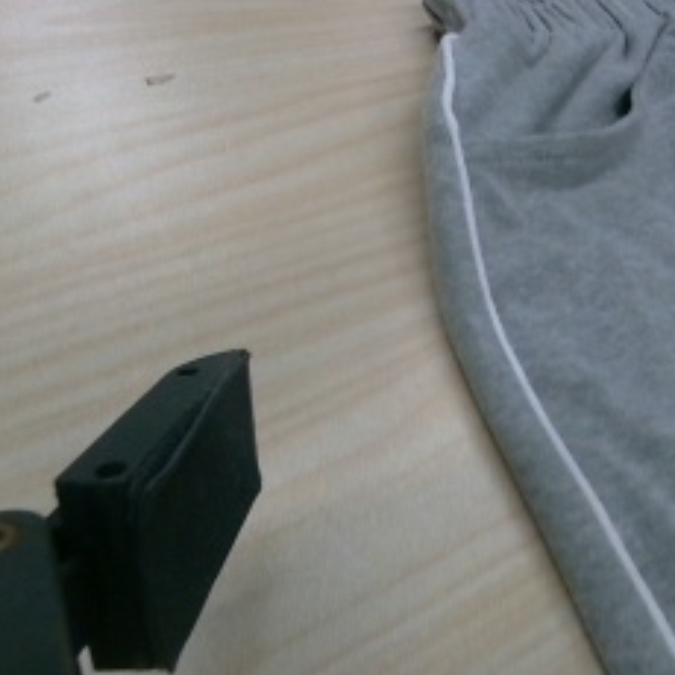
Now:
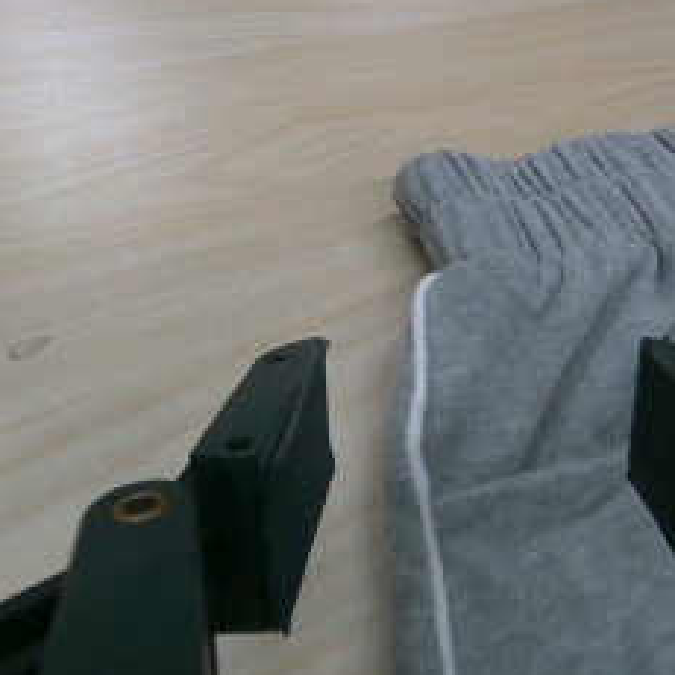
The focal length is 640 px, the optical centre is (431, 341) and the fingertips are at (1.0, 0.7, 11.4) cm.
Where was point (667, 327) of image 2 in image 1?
[631, 76]
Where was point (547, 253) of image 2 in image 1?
[539, 29]
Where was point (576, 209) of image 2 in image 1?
[562, 10]
